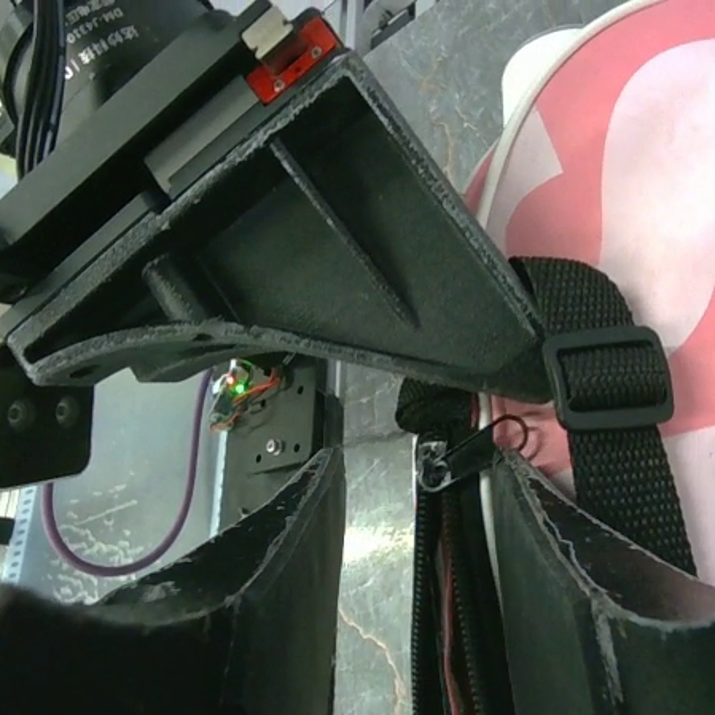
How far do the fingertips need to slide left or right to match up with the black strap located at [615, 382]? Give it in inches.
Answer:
Right 1.6 inches.
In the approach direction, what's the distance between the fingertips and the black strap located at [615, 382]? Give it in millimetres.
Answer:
6 millimetres.
